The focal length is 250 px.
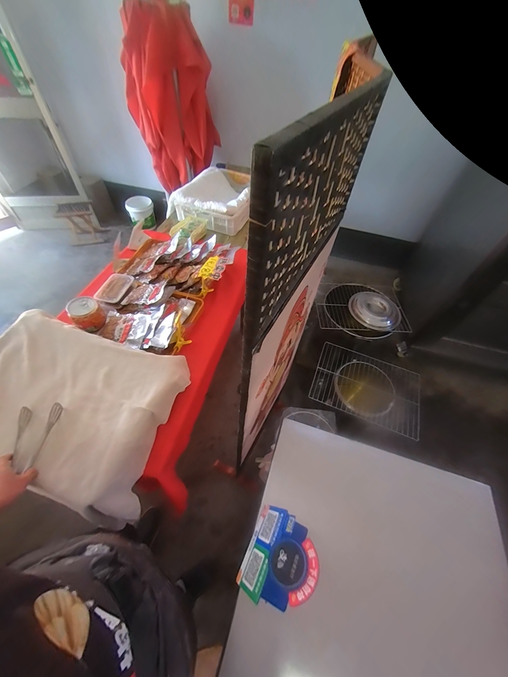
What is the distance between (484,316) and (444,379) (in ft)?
1.823

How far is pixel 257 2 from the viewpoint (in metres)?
1.550

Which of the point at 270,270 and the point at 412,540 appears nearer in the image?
the point at 270,270

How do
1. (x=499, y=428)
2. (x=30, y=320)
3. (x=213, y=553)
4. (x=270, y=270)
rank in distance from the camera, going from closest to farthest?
(x=270, y=270) < (x=30, y=320) < (x=213, y=553) < (x=499, y=428)

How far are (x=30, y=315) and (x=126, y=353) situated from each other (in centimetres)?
40.7

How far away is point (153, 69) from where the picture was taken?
150.8cm

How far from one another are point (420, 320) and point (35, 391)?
2035 mm

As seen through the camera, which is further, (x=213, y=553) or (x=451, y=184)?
(x=451, y=184)

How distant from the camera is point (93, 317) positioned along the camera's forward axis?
0.969m

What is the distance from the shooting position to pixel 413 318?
5.737 ft

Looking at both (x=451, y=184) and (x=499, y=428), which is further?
(x=451, y=184)

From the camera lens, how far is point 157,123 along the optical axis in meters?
1.728

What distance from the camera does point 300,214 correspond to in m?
0.337

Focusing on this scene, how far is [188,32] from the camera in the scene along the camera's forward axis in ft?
4.650

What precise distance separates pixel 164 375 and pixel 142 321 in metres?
0.291

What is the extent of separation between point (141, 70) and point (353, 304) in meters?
1.919

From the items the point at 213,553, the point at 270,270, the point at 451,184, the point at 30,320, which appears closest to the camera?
the point at 270,270

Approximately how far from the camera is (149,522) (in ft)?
4.088

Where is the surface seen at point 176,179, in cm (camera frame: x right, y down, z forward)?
(-65.2, -134.0, 213.5)

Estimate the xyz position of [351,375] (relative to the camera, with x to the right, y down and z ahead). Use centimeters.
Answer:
(56.1, 21.4, 146.2)

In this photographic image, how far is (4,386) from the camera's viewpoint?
2.561ft

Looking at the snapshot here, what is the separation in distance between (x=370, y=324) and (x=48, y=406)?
1600mm

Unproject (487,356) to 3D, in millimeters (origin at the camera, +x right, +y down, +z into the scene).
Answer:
(1569, 119, 1705)
